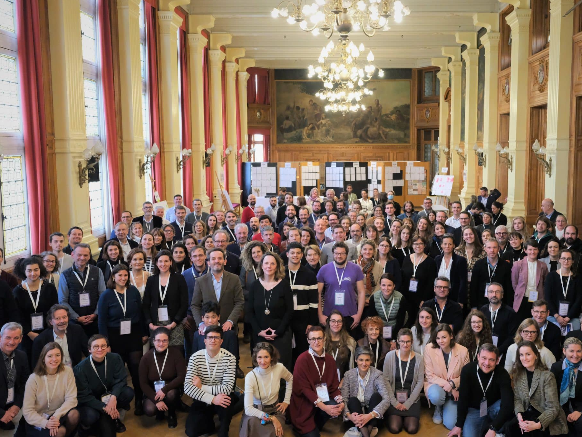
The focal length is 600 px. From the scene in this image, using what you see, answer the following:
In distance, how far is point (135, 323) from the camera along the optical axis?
6562mm

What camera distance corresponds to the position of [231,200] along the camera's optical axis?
22238 millimetres

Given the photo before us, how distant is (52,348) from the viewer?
5.50 metres

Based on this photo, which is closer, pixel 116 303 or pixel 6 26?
pixel 116 303

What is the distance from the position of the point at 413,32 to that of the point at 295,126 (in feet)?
35.9

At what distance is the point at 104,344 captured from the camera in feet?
19.2

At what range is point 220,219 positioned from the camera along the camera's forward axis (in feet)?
34.0

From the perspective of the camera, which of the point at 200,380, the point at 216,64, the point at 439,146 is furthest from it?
the point at 439,146

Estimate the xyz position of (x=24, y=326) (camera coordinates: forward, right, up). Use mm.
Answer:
(6433, -2720, -1106)

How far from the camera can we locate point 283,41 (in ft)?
74.0

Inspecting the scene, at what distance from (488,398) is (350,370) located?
4.30 feet

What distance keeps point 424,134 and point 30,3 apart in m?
23.5

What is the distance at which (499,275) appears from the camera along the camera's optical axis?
6.99 metres

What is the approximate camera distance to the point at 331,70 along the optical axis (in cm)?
1516

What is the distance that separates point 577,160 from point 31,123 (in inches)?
367

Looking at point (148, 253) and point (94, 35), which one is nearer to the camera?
point (148, 253)

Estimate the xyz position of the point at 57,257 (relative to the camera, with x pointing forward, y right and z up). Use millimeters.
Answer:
(7641, -2844, -471)

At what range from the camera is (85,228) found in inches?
372

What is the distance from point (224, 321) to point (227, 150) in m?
15.7

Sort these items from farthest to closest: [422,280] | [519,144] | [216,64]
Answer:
[216,64] → [519,144] → [422,280]

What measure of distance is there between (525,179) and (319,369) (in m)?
9.85

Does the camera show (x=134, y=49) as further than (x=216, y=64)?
No

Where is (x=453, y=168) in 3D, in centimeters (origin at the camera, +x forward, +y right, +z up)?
(2317, 640, 197)
